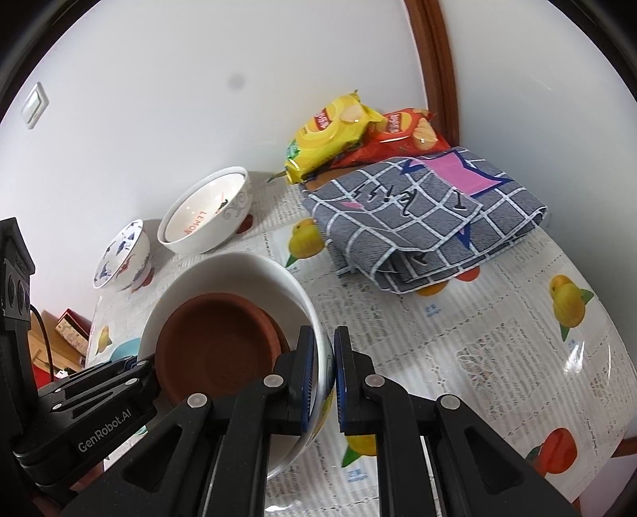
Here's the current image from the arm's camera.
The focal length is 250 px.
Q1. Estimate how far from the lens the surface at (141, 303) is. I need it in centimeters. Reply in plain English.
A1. The camera is 37.1 centimetres from the surface at (141, 303).

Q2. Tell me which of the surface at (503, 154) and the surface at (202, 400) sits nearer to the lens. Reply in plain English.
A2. I'd say the surface at (202, 400).

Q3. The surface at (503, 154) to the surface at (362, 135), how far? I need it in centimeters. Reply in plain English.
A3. The distance is about 30.2 centimetres.

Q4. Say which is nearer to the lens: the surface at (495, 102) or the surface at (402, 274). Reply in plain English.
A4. The surface at (402, 274) is in front.

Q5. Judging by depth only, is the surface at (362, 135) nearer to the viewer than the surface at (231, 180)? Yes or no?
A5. Yes

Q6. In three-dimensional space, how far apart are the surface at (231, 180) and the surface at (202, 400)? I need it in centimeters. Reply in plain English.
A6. I get 43.7 centimetres.

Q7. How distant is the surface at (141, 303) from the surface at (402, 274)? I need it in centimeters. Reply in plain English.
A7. I get 45.1 centimetres.

